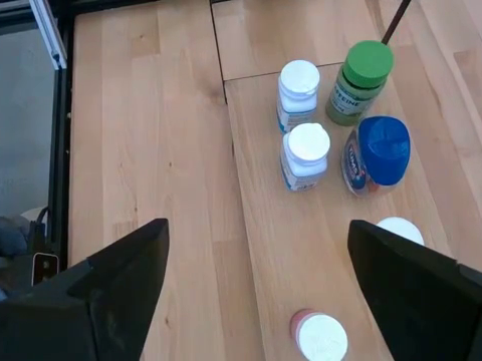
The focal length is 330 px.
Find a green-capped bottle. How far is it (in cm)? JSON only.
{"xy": [367, 66], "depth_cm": 31.4}
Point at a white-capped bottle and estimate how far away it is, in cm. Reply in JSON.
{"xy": [298, 80], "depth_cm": 32.9}
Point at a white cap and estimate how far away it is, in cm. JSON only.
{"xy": [405, 227], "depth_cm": 29.2}
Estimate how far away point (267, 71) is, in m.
0.485
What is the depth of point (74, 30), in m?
0.543
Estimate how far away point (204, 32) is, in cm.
51.7
